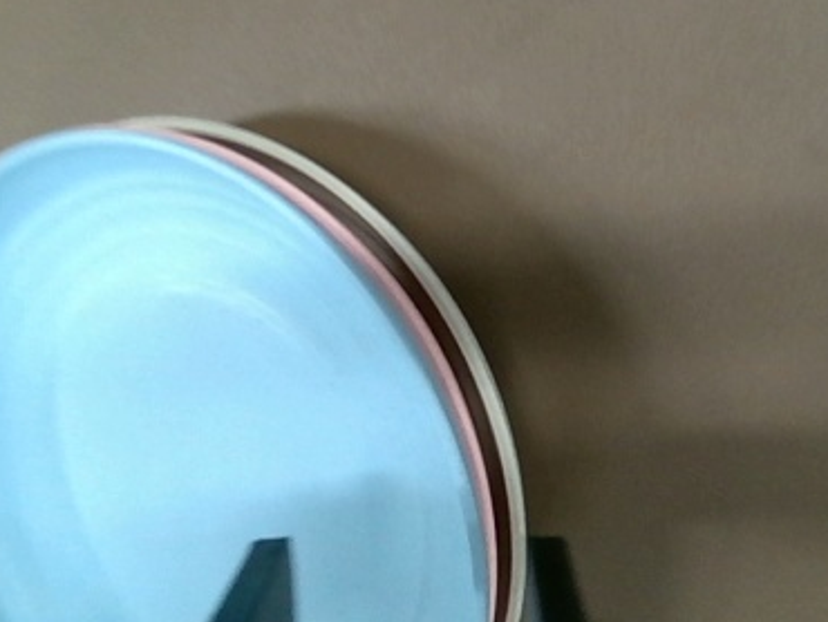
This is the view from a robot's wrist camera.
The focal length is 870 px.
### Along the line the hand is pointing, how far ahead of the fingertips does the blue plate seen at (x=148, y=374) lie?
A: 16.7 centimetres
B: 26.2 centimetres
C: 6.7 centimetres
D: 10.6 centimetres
C

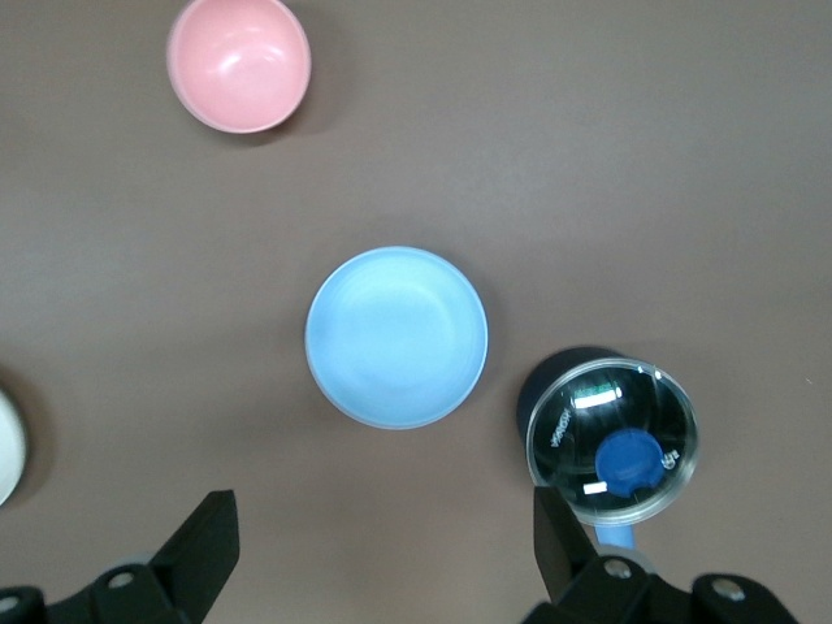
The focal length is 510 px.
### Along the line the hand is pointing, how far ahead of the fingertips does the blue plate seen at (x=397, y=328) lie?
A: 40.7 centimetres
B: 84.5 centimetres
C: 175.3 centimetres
A

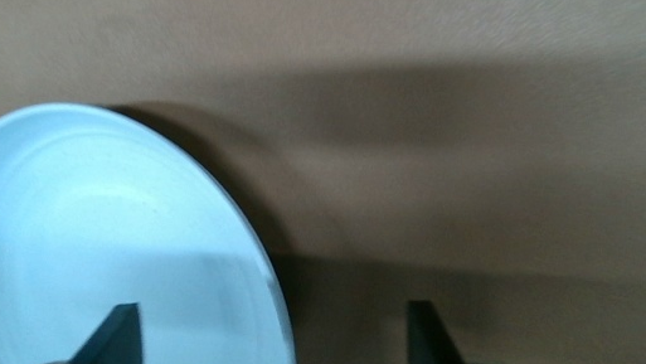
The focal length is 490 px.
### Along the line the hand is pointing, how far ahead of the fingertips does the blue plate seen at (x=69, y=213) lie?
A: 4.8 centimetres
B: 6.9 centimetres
B

